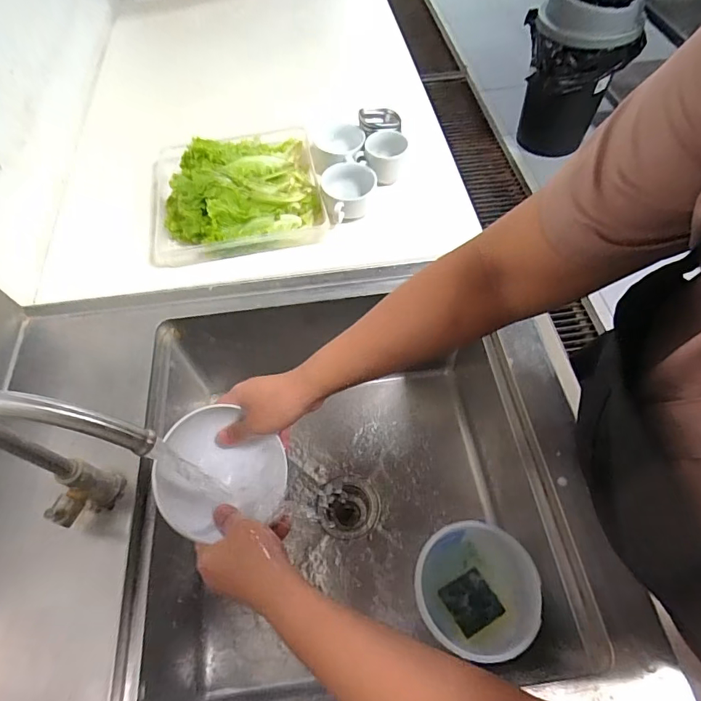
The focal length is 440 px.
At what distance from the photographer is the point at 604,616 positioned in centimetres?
45.7

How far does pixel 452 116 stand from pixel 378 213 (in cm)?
201.1

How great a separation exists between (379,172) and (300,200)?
171mm

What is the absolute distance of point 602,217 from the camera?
0.259m

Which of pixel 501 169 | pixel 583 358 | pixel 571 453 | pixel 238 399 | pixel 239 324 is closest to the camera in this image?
pixel 238 399

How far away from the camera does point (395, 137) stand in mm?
858

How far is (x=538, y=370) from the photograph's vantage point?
617 millimetres

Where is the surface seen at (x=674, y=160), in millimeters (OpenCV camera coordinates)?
(165, -97, 224)

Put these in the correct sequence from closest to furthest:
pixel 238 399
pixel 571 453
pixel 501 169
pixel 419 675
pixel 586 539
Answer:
pixel 419 675
pixel 238 399
pixel 586 539
pixel 571 453
pixel 501 169

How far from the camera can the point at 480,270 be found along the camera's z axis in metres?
0.345

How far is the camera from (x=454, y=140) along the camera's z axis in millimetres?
2318

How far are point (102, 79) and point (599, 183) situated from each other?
1585 millimetres

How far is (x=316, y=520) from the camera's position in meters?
0.796

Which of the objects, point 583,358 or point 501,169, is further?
point 501,169

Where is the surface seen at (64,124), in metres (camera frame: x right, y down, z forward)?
(-0.627, -0.496, 0.968)

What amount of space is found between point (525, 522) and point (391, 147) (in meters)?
0.693

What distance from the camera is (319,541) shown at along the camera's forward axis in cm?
77.6

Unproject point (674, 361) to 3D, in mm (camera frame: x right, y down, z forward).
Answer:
(169, 6, 229)

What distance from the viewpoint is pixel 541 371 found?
61.4 cm

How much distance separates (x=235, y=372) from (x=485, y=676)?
659 mm

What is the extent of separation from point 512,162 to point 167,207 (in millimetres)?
1991

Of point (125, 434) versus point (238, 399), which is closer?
point (125, 434)

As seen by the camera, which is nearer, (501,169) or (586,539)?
(586,539)
